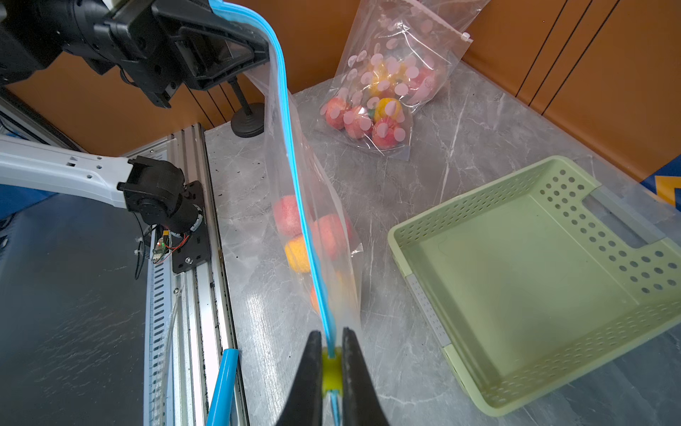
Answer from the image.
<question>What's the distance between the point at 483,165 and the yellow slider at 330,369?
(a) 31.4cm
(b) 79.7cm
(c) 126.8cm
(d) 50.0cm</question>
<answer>(d)</answer>
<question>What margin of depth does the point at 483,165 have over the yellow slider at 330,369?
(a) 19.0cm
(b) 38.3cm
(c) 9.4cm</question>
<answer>(b)</answer>
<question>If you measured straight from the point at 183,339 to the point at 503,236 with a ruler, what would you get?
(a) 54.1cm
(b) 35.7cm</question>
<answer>(a)</answer>
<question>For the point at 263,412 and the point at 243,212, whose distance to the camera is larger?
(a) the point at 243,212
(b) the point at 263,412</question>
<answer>(a)</answer>
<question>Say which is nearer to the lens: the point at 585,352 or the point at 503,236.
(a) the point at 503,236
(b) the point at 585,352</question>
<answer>(b)</answer>
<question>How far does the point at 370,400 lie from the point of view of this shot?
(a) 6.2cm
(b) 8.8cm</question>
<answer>(a)</answer>
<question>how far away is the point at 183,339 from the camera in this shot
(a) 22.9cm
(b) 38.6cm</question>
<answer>(b)</answer>
